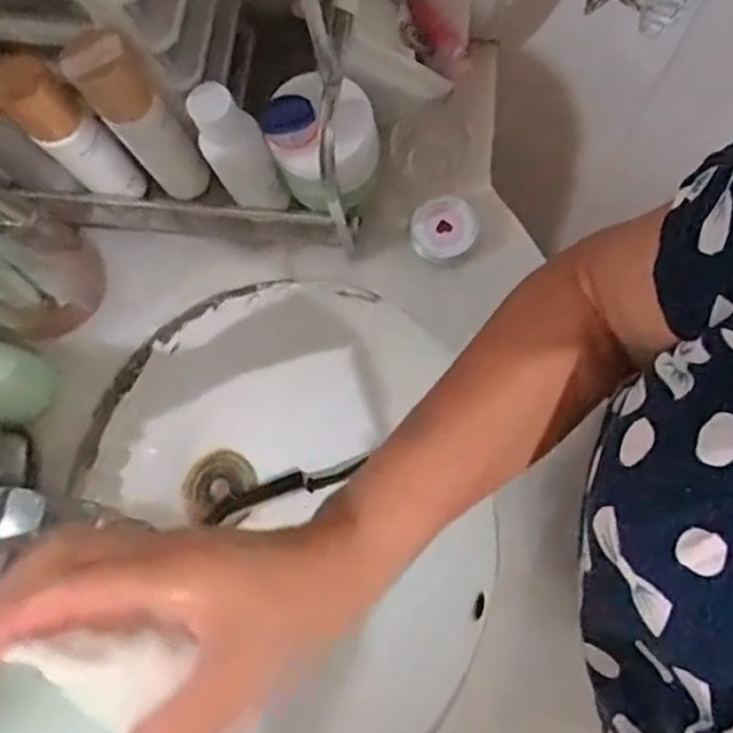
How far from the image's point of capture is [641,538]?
0.984 ft

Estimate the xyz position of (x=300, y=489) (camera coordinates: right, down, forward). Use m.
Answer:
(-0.063, 0.118, 0.713)

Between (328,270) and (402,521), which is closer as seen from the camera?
(402,521)

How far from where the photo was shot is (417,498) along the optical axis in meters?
0.34

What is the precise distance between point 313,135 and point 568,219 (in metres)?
0.41

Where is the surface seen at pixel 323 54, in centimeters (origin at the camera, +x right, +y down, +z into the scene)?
(-2.6, -19.3, 41.0)

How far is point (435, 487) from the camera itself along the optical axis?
343mm

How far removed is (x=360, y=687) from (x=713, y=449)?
414 mm

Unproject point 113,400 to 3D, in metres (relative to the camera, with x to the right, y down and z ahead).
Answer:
(-0.216, 0.025, 0.623)

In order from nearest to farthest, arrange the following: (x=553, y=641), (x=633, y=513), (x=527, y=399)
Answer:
(x=633, y=513) < (x=527, y=399) < (x=553, y=641)

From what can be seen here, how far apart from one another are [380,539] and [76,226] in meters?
0.39

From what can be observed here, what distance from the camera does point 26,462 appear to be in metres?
0.58

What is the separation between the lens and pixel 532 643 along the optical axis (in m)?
0.52

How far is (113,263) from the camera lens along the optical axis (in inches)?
23.27

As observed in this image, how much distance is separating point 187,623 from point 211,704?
0.03 m

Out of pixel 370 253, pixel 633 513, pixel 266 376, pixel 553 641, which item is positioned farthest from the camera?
pixel 266 376

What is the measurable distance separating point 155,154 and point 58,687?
1.256ft

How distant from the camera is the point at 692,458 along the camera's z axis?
0.903 ft

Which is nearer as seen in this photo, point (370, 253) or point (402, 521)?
point (402, 521)

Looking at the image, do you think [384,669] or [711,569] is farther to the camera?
[384,669]

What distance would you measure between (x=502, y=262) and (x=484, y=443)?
26.3 cm

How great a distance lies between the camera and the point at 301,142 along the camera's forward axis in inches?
17.76

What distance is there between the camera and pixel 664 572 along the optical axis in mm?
293
